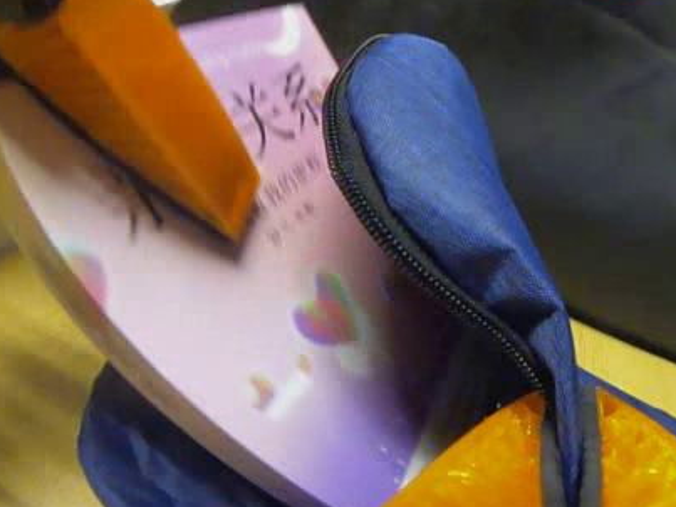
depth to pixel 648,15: 36.6 cm
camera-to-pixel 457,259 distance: 12.5 cm
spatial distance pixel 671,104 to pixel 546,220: 18.8 cm
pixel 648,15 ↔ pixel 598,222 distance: 24.3 cm
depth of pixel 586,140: 45.5 cm
